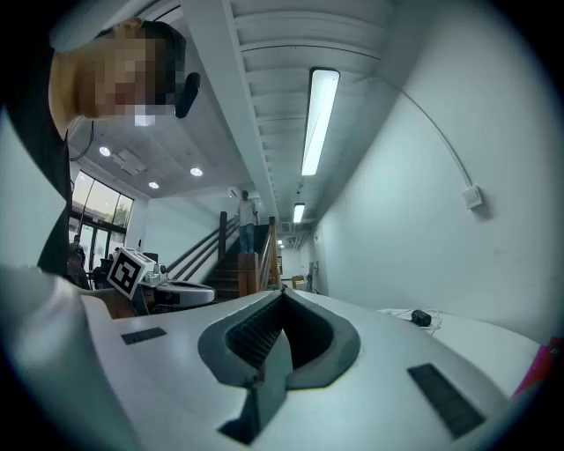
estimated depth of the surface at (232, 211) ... 4.04 m
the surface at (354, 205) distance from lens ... 1.58 m
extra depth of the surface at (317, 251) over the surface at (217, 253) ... 0.65 m
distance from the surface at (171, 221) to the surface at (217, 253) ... 1.50 m
